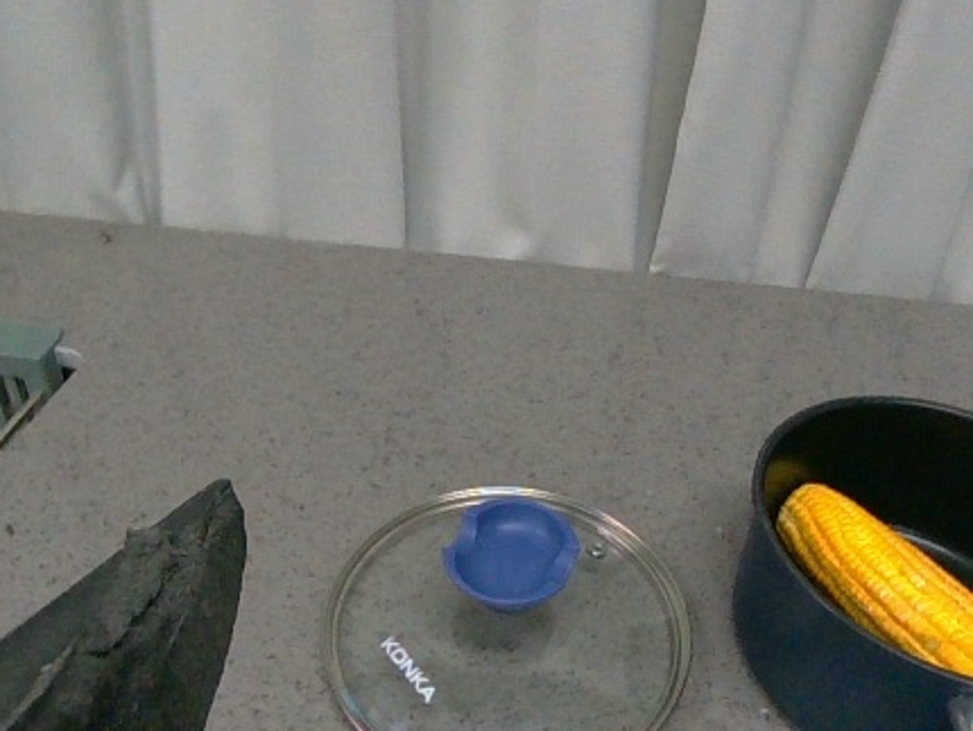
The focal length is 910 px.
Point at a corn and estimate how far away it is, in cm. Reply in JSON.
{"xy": [872, 571], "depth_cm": 38.7}
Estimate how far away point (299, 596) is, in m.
0.434
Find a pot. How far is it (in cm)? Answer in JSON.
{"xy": [935, 469], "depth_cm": 46.2}
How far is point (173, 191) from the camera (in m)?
0.730
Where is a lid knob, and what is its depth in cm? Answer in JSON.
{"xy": [514, 551], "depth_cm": 40.8}
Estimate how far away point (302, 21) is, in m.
0.638
